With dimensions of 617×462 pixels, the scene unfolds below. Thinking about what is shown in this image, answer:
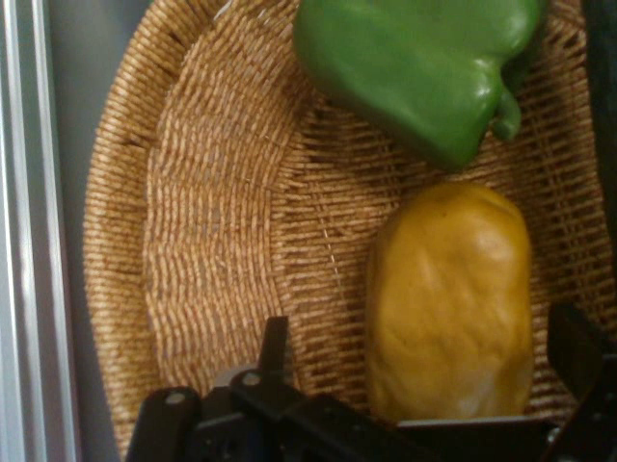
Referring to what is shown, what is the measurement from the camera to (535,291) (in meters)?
0.225

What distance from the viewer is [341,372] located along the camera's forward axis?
0.790 feet

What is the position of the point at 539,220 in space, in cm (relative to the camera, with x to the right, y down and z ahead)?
(8.8, -0.4, 22.4)

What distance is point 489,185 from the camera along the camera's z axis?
0.230 m

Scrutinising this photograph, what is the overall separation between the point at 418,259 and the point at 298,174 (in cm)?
7.7

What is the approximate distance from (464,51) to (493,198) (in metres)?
0.049

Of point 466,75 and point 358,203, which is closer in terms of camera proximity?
point 466,75

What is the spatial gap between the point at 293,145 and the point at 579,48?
0.113m

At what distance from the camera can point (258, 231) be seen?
24.5cm

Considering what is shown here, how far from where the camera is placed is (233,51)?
220 millimetres

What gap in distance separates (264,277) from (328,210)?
0.039m

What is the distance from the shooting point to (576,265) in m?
0.219

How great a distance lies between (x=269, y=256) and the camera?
24.5cm

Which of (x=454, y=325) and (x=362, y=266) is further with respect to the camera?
(x=362, y=266)

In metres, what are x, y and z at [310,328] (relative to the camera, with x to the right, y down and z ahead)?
(0.001, 0.041, 0.243)

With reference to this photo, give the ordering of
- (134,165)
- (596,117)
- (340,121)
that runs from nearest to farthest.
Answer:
(596,117) → (134,165) → (340,121)

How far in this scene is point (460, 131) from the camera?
18.0 cm

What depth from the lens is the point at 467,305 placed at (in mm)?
183

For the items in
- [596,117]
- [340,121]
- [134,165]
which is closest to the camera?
[596,117]

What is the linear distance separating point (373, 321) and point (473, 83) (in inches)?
3.23

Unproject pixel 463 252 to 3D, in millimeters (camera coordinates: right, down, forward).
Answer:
(49, 7, 184)

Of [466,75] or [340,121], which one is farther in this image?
[340,121]

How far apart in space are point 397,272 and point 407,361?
0.028 meters
